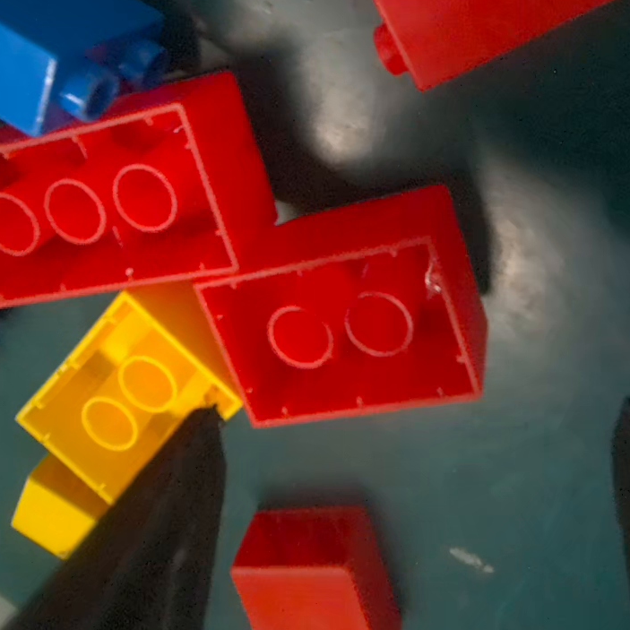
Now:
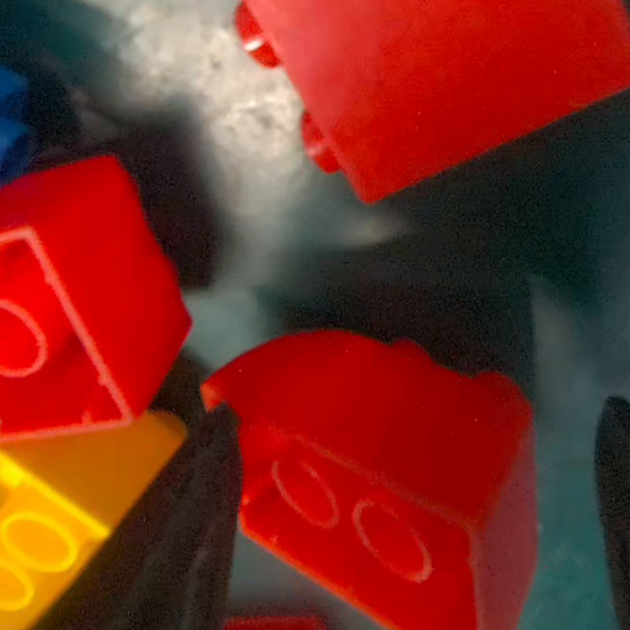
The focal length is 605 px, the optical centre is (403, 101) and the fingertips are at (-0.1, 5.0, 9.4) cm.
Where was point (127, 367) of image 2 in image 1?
[235, 228]
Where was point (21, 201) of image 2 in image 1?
[164, 94]
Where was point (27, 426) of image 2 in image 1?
[154, 273]
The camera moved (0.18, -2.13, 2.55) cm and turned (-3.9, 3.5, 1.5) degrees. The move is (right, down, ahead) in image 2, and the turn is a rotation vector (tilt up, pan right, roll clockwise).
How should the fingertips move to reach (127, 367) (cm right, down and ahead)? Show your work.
Match in image 1: (235, 228)
Lens distortion: small
Without the rotation = (235, 228) rotated by (3.9, -3.5, -1.5) degrees = (200, 192)
Parallax in y = 192 - 367 = -175 px
Pixels from centre = 192 - 101 = 91 px
Depth = (focal length * move down - pixels from centre * move ahead) / parallax = (605 * (-2.13) - 91 * 2.55) / (-175) = (-1288.65 - 232.05) / (-175) = -1520.7 / (-175) = 8.7 cm
Right of the camera ~ -4.0 cm
Down from the camera ~ 3.6 cm
From the fingertips = (right, down, depth) - fingertips = (-4.0, 3.6, 8.7) - (-0.1, 5.0, 9.4) = (-3.9, -1.4, -0.7) cm
Between the fingers? maybe
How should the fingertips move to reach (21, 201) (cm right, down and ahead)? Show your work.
Match in image 1: (164, 94)
Lens distortion: small
Without the rotation = (164, 94) rotated by (3.9, -3.5, -1.5) degrees = (119, 59)
Parallax in y = 59 - 201 = -142 px
Pixels from centre = 59 - 101 = -42 px
Depth = (focal length * move down - pixels from centre * move ahead) / parallax = (605 * (-2.13) - (-42) * 2.55) / (-142) = (-1288.65 - (-107.1)) / (-142) = -1181.55 / (-142) = 8.3 cm
Right of the camera = (x - centre x) * depth / focal length = (21 - 403) * 8.3 / 605 = -5.2 cm
Down from the camera = (y - centre y) * depth / focal length = (201 - 101) * 8.3 / 605 = 1.4 cm
From the fingertips = (right, down, depth) - fingertips = (-5.2, 1.4, 8.3) - (-0.1, 5.0, 9.4) = (-5.1, -3.6, -1.1) cm
Between the fingers? no
